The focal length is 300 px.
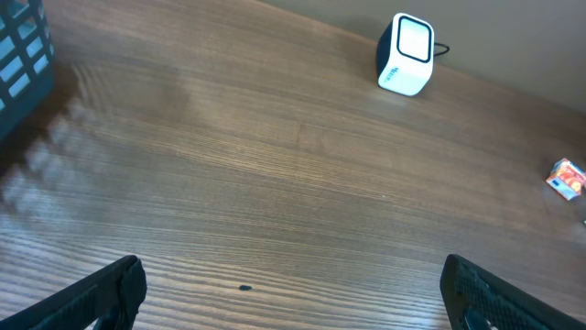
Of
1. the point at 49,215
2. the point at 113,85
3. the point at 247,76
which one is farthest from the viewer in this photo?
the point at 247,76

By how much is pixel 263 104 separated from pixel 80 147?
0.784 ft

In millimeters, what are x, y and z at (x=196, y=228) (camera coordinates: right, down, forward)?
(-107, 69, 329)

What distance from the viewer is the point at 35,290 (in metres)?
0.261

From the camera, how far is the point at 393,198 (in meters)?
0.437

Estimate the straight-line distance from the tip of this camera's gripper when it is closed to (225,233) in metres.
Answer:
0.257

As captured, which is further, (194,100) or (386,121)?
(386,121)

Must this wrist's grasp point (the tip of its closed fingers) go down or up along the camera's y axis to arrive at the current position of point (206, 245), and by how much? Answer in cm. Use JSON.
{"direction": "down", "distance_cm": 5.3}

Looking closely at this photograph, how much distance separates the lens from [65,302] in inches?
2.55

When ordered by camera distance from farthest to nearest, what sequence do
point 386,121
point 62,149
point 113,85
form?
point 386,121 > point 113,85 > point 62,149

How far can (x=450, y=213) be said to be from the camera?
0.457m

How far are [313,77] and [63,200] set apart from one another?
0.392 meters

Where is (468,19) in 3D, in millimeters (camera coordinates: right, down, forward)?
(355, -297, 597)

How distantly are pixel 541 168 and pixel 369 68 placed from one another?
0.404 metres

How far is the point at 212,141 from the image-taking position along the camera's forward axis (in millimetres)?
391

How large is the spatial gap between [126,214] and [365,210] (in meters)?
0.294

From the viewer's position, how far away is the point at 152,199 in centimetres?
33.0

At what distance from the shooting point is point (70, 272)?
0.901 feet

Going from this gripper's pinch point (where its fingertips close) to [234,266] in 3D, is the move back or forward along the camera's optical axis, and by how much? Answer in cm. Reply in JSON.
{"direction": "forward", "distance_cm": 22.7}

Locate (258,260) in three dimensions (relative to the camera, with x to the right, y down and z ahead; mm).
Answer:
(-39, 106, 333)

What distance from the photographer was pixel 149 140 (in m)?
0.364

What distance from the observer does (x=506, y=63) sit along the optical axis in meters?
0.677

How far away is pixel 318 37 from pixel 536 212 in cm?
51.0

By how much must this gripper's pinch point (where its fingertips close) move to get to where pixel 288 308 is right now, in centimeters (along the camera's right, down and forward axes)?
(-0.4, 11.9, 22.3)

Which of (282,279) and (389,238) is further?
(389,238)

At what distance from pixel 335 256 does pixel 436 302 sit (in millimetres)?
146

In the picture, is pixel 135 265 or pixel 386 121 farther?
pixel 386 121
